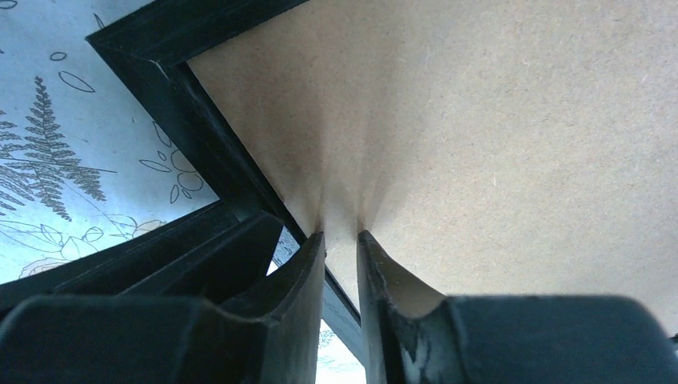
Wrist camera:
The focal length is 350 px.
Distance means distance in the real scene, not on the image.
- Could you work out the distance between the point at 113,221 and the point at 49,178? Reply in plain English.
- Around 27mm, point to point.
- Is the point at 589,281 more than 100mm from where the picture was taken? Answer yes or no.
- Yes
- If I'm looking through this camera, how far away is the point at 113,221? Reply in plain English.
- Around 144mm.
- Give an estimate of the distance between the point at 297,282 and the point at 344,252. Reply in plain English.
- Roughly 72mm.
- Estimate the distance from the camera to the point at 141,34. Reply in plain English.
- Roughly 92mm.
- What's the straight distance from the point at 657,218 over to the point at 589,281? Reply in plain English.
- About 49mm, straight-line.
